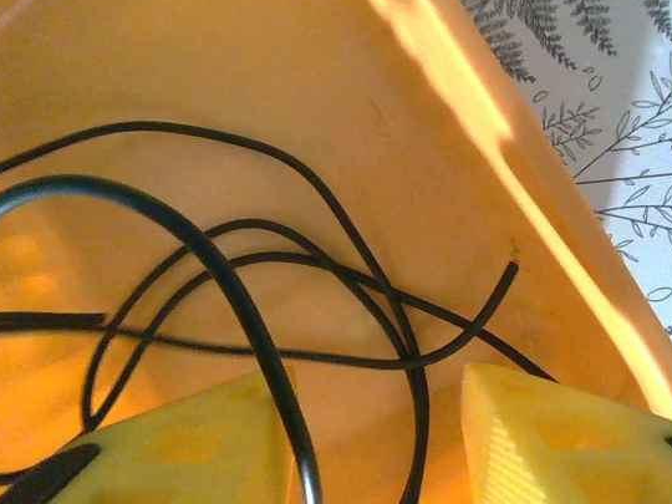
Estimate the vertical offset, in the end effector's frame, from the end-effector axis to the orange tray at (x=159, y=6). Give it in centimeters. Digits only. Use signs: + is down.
-6.3
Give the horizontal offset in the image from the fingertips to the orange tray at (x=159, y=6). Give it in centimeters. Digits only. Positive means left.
+7.3
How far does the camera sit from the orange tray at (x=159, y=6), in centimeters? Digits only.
16.3
